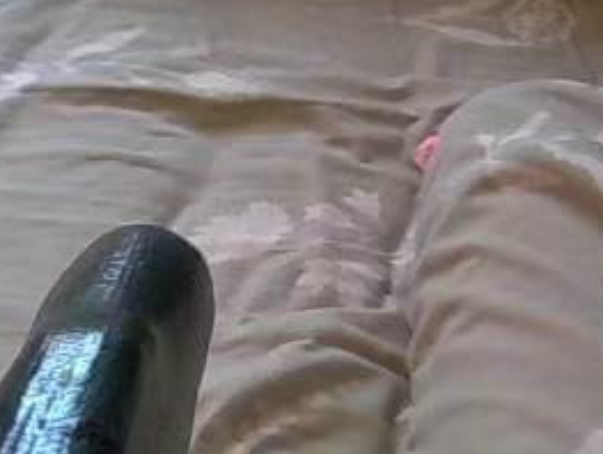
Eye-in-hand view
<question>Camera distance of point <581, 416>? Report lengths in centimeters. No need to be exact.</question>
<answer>~35 centimeters</answer>
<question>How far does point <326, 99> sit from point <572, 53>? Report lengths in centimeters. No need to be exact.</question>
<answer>~21 centimeters</answer>
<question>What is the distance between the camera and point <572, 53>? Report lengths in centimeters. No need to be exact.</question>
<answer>~73 centimeters</answer>
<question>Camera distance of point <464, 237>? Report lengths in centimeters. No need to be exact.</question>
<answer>~45 centimeters</answer>
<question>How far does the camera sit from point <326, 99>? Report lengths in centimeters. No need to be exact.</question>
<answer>~68 centimeters</answer>
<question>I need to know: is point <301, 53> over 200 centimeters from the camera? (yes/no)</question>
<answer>No</answer>
